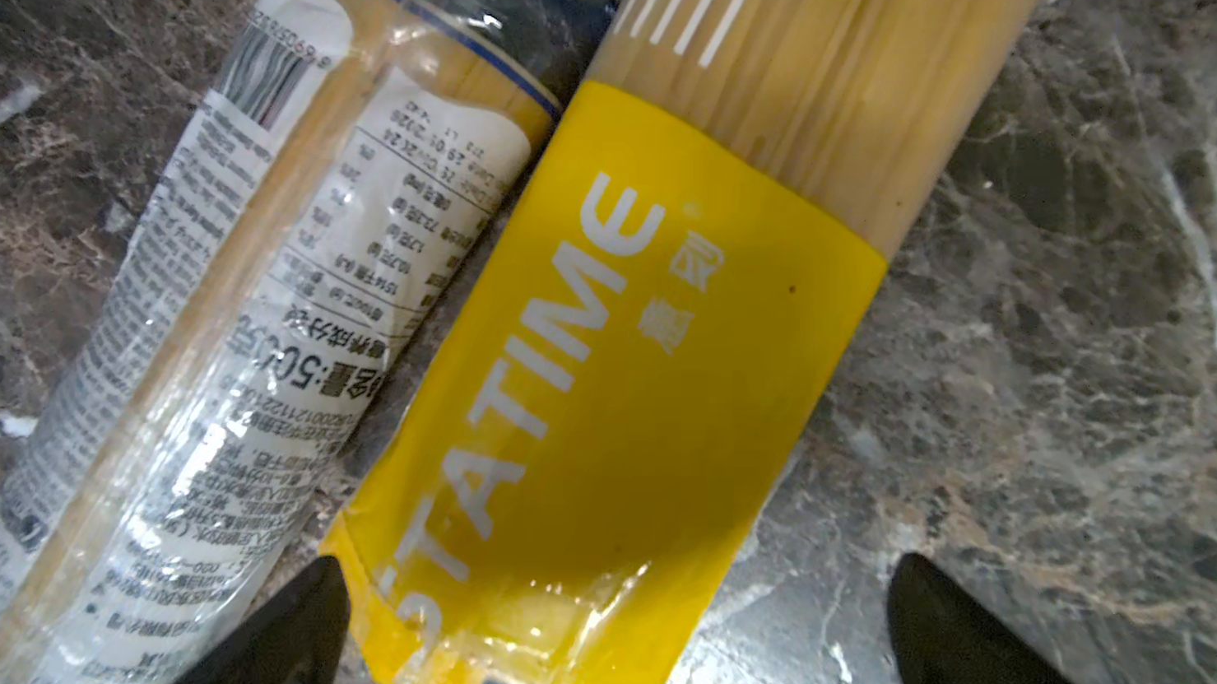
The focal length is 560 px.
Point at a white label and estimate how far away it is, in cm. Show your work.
Location: (428, 166)
Edges: (194, 414), (313, 489)
Apparent size = √((313 - 194)² + (489 - 414)²) = 141 px
Real size ≈ 3.0 cm
Depth = focal length × real size / apparent size = 560 × 3.0 / 141 = 11.9 cm
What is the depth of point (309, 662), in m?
0.084
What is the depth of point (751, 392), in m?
0.110
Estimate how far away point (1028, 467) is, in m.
0.131
